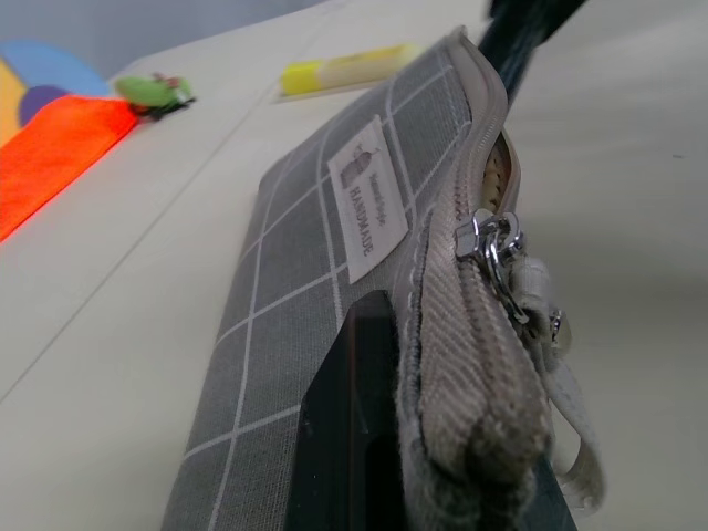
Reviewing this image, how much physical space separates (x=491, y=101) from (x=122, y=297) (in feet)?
0.655

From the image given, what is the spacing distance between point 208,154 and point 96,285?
0.425ft

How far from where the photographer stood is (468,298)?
6.2 centimetres

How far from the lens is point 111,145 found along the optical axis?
1.358 feet

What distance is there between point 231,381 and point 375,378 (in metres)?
0.088

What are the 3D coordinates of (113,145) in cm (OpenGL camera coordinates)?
(-23.4, 11.7, -41.8)

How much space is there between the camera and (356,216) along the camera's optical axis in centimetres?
13.2

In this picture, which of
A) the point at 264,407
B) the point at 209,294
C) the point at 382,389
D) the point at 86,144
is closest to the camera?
the point at 382,389

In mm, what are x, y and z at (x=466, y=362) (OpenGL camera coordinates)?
(14, -12, -57)

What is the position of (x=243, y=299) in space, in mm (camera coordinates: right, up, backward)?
(-42, -12, -166)

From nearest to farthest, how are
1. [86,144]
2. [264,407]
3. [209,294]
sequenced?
[264,407]
[209,294]
[86,144]

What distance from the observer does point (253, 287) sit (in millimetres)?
165

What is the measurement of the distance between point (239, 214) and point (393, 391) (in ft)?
0.644

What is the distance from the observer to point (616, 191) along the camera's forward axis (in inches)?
6.28

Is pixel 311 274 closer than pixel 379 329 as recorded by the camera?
No

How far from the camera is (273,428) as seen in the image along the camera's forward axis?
114 mm

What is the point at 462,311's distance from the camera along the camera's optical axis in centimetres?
6.1

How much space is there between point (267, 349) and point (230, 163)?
7.69 inches

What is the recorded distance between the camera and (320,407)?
67 millimetres

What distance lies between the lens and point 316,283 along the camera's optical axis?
0.438ft

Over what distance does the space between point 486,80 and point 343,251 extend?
0.196 feet

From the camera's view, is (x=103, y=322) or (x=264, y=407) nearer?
(x=264, y=407)

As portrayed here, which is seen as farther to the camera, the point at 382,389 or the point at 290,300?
the point at 290,300
